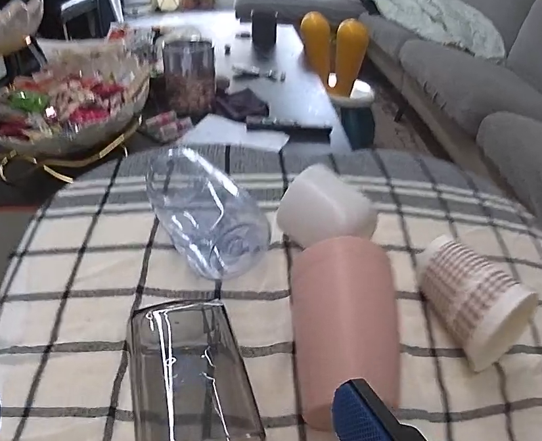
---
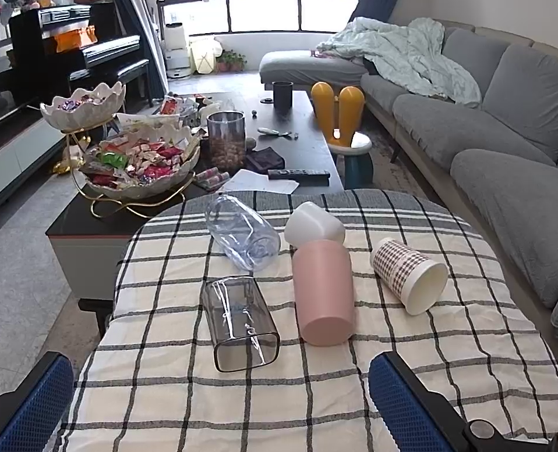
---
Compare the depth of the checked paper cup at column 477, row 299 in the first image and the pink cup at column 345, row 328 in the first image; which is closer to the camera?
pink cup
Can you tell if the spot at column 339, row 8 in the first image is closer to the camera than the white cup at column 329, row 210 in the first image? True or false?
false
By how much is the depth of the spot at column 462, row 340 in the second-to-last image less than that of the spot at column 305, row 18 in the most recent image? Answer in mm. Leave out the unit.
3912
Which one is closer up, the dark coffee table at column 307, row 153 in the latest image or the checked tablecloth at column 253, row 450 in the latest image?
checked tablecloth
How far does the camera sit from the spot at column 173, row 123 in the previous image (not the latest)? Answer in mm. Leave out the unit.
686
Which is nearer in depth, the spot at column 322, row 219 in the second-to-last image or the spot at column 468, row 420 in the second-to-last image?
spot at column 468, row 420 in the second-to-last image
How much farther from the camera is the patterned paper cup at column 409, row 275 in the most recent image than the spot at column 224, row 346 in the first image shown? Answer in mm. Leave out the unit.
138
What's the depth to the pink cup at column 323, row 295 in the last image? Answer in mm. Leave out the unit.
370
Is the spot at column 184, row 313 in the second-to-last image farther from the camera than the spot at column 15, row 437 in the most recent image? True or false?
true
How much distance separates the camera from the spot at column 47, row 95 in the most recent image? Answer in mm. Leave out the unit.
1959
